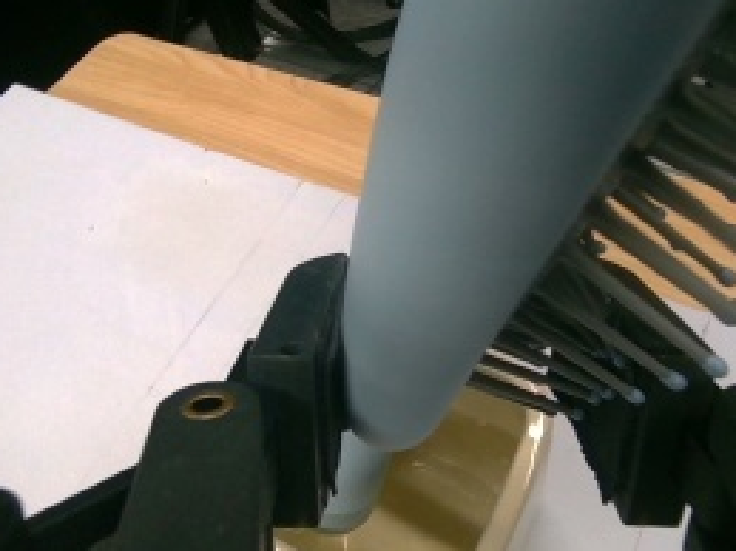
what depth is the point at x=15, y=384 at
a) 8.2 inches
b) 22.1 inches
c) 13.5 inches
c
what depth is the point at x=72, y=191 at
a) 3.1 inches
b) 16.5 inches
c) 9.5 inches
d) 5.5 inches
b
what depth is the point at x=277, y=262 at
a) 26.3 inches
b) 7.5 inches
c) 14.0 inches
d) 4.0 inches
c
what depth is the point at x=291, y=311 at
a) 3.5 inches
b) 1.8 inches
a
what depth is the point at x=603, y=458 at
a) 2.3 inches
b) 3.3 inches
b
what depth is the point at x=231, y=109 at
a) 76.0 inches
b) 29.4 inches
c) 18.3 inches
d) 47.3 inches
c
